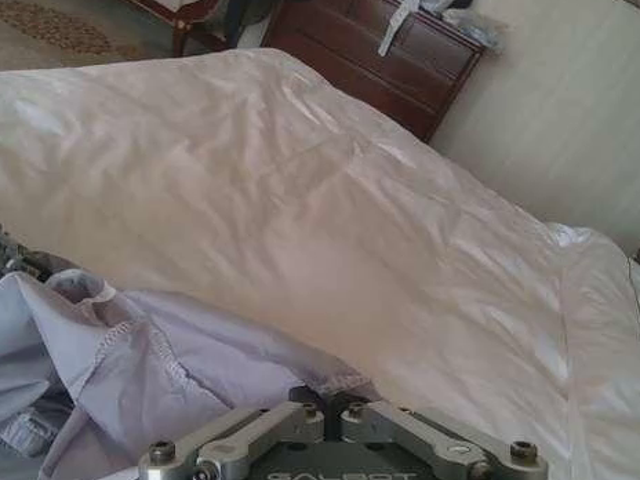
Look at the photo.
**How far does the camera sit from the surface at (35, 14), in mm?**
2889 mm

**Which of these two is further from the camera: the surface at (236, 51), the surface at (75, 246)?**
the surface at (236, 51)

**Say the depth of the surface at (458, 83). Answer in mm.**
3033 mm

**i need the depth for the surface at (330, 298)
Answer in mm.**
766 mm

**Depth estimate for the surface at (7, 152), please. Answer in mm.**
685 mm

**From where this photo was taken, how far away is the surface at (391, 330), in mm?**
764 mm

